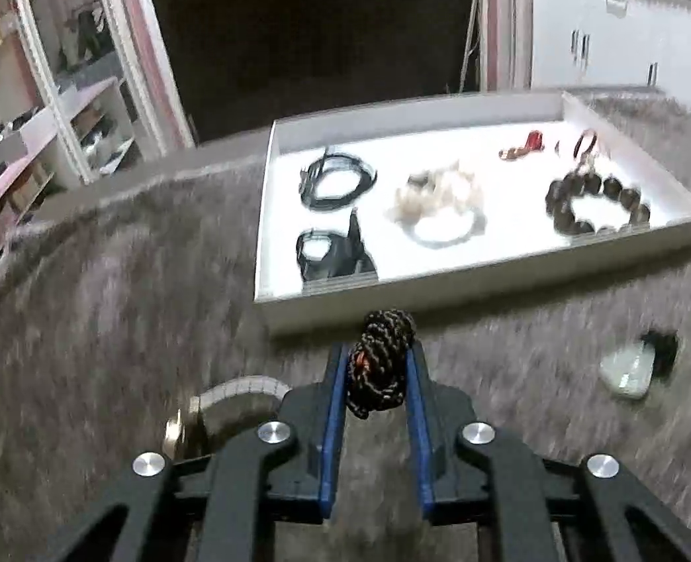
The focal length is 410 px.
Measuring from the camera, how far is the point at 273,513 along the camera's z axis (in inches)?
2.70

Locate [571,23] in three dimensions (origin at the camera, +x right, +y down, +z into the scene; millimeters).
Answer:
(812, -930, 1102)

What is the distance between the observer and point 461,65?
1740 millimetres

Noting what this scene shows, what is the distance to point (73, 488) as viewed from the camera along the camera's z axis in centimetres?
18.1

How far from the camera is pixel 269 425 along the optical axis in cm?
8.3

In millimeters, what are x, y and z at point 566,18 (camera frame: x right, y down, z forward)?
(804, -959, 1114)

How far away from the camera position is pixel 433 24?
5.181 ft

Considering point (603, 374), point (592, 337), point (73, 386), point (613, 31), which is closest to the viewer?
point (603, 374)

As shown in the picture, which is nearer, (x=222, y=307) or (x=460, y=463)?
(x=460, y=463)

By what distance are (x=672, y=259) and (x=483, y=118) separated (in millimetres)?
251

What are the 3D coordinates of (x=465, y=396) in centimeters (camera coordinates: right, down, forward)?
(2.9, 2.8, 9.4)

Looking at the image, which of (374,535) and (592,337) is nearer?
(374,535)

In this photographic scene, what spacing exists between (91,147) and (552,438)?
214.1 centimetres

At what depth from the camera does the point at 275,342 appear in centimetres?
24.4

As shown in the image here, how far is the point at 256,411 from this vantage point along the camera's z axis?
213mm

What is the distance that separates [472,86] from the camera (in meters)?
1.819

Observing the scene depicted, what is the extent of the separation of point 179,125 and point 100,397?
166.3 centimetres

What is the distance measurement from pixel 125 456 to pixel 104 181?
0.407 meters

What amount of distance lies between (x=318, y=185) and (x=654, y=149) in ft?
1.233

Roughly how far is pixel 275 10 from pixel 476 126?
1492 mm

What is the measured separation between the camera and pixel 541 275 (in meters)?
0.236

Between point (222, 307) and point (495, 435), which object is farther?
point (222, 307)

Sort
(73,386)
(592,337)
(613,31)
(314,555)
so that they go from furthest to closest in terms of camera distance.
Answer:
(613,31) > (73,386) > (592,337) > (314,555)
